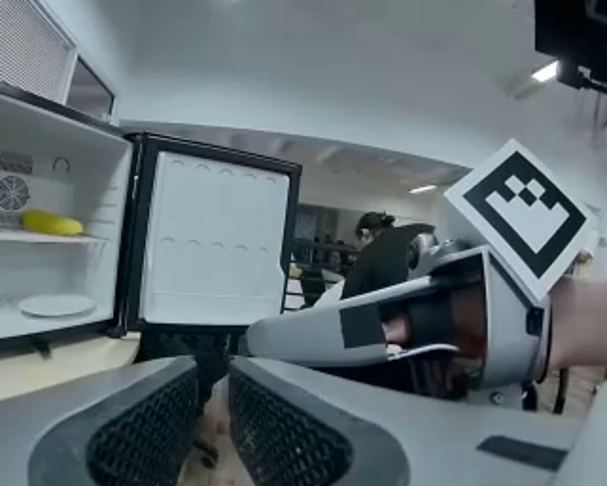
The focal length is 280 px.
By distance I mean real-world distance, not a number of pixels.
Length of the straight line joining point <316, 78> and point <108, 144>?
approx. 2.748 metres
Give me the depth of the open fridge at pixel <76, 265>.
approx. 0.555 metres
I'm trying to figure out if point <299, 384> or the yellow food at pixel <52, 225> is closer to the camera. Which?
point <299, 384>
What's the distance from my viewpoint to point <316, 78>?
approx. 2.740 metres
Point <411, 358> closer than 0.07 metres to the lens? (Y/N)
N
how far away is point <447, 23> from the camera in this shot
approx. 2.732 metres
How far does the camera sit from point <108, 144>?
approx. 0.499 metres
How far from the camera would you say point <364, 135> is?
approx. 2.874 metres
